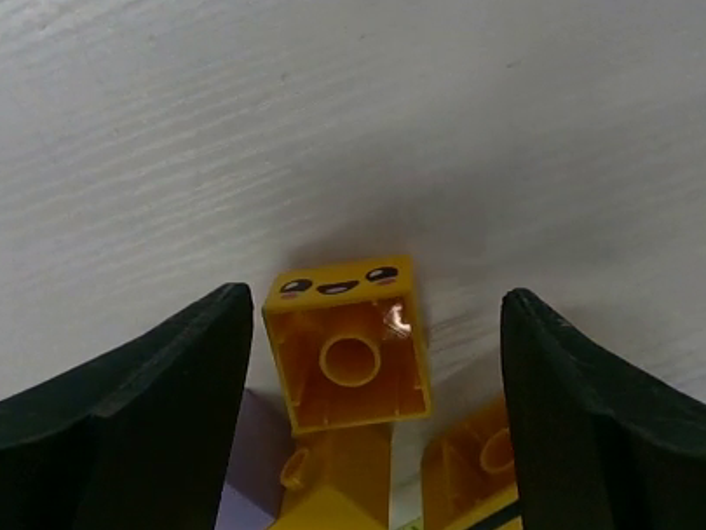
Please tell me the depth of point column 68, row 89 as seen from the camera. 148 millimetres
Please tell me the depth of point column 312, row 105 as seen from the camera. 145 millimetres
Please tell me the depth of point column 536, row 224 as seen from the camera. 153 millimetres
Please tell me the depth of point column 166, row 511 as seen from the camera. 101 millimetres
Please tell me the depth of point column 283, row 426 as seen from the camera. 176 millimetres
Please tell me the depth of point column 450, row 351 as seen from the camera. 168 millimetres
